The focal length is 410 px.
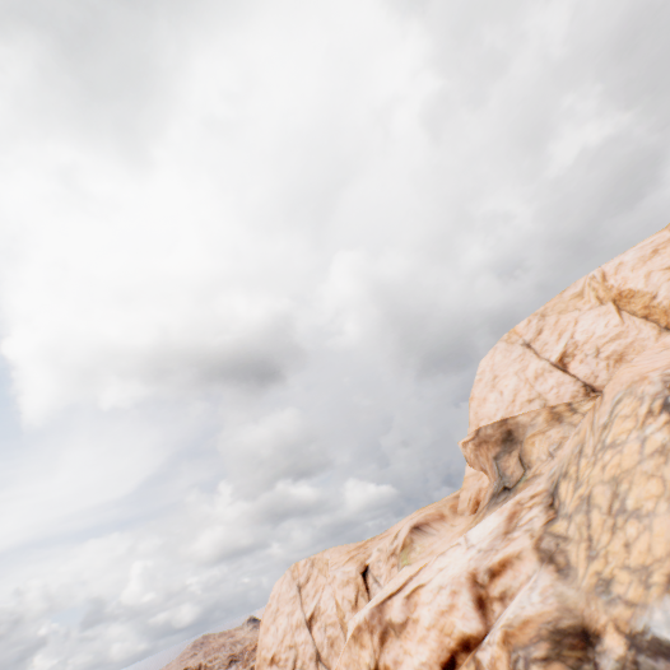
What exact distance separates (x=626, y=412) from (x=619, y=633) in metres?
6.00

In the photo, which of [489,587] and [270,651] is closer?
[489,587]

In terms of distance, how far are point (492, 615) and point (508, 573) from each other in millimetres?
1465

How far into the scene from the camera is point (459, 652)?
44.3 feet

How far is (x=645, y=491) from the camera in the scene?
10.5 meters

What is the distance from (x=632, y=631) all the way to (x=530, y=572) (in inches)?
157

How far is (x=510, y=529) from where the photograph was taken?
1493 cm

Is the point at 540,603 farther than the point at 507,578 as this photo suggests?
No

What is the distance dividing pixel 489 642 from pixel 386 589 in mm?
19470

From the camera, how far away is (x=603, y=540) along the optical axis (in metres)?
11.3

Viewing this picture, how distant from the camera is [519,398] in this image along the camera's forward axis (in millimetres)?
36149

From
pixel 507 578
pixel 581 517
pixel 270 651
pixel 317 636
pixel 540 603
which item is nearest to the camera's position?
pixel 540 603

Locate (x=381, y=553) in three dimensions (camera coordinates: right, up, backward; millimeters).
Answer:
(4423, -20990, -38338)

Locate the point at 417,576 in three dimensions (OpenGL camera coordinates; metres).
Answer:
(3.28, -9.72, -16.08)

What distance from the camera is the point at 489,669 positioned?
11.7 metres

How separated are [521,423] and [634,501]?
2369 centimetres

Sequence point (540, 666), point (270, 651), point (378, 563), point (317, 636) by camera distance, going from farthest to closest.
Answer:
point (270, 651) → point (317, 636) → point (378, 563) → point (540, 666)

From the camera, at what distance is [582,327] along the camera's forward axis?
1320 inches

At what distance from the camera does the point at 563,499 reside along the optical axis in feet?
45.7

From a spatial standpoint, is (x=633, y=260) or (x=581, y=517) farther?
(x=633, y=260)

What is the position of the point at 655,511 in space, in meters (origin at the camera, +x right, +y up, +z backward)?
(7.82, -4.34, -10.01)

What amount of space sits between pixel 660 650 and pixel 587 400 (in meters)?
24.2

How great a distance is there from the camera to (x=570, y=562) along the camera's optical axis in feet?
39.7
